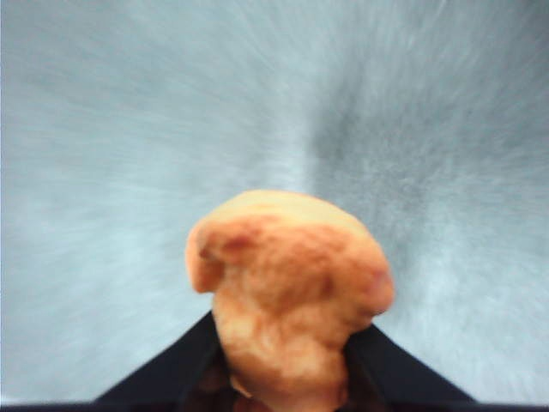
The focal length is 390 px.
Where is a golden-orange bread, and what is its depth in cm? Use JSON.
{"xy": [287, 284], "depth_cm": 7.9}
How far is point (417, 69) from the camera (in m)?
0.154
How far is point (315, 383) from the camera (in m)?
0.077
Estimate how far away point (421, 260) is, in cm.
17.0
